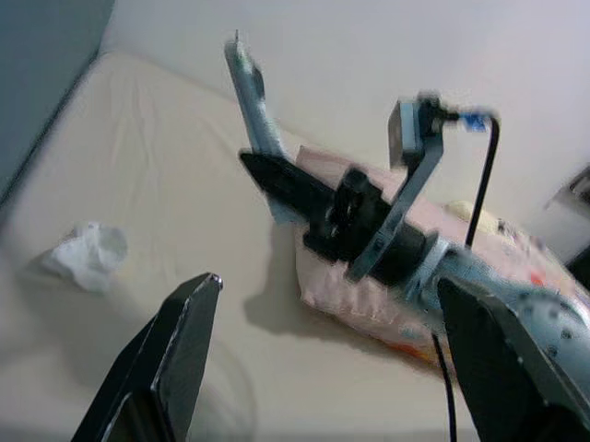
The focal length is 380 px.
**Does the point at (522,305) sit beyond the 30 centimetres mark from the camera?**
No.

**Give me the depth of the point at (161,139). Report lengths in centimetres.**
Close to 67.6 centimetres.

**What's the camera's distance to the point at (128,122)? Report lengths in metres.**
Around 0.664 metres.

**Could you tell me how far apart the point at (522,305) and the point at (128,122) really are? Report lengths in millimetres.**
Approximately 660 millimetres.

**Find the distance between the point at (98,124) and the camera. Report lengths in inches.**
It's roughly 23.9 inches from the lens.

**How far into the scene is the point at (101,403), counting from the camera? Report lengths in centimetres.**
Maybe 6.3 centimetres.

